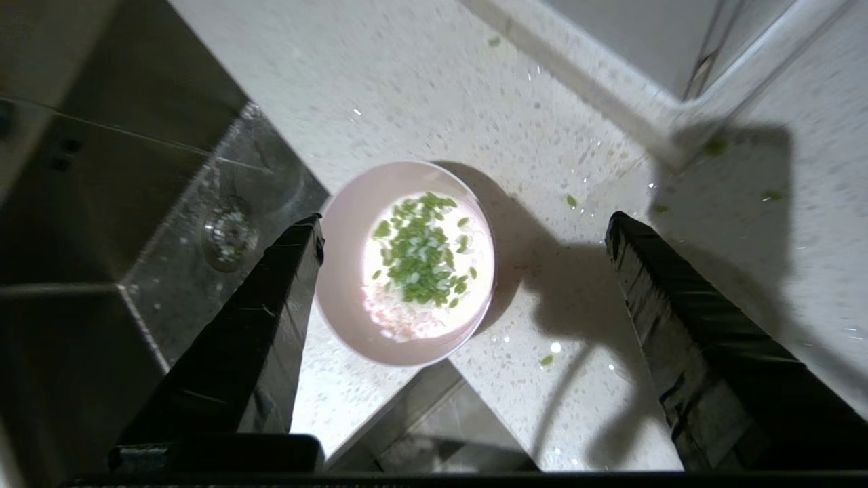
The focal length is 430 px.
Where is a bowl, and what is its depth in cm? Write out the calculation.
Position in the image: (396, 180)
Endpoints: (398, 366), (415, 162)
Apparent size = sqrt((415 - 398)^2 + (366 - 162)^2) = 205 px
Actual size ≈ 13.2 cm
Distance = focal length * actual size / apparent size = 430 * 13.2 / 205 = 27.7 cm
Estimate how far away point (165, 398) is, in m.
0.068
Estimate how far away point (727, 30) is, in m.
0.189
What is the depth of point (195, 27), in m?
0.386
